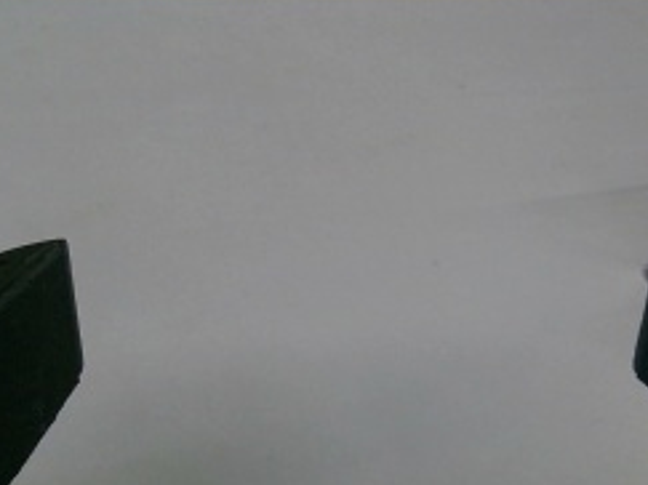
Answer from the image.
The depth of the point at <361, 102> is 30.3cm.
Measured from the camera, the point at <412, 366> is 19.8cm away.
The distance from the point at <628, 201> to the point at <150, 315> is 22.8cm.
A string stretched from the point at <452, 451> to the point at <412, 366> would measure 3.1cm.
